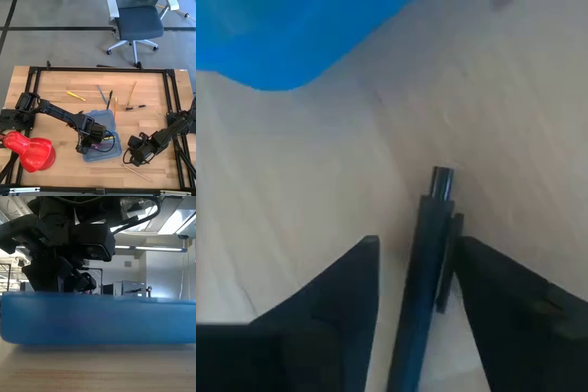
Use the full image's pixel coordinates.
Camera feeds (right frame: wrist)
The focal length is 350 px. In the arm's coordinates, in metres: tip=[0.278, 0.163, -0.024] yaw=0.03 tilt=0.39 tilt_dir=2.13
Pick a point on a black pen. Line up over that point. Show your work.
Black pen: at (424, 261)
Spot straight below the gripper: (425, 256)
Offset right in the image ≈ 0.001 m
Offset up in the image ≈ 0.000 m
Image right, in the arm's axes = (cos(yaw), sin(yaw)) = (cos(0.03), sin(0.03)) = (1.000, 0.030)
Image up, in the arm's axes = (-sin(yaw), cos(yaw)) = (-0.030, 1.000)
Move = offset right × image right + offset up × image up = 0.001 × (1.000, 0.030) + 0.000 × (-0.030, 1.000) = (0.001, 0.000) m
New position = tip + move = (0.278, 0.163) + (0.001, 0.000) = (0.279, 0.163) m
Distance to move = √(0.001² + 0.000²) = 0.001 m
Lined up before the move (within 0.02 m)? 0.001 < 0.02, so yes
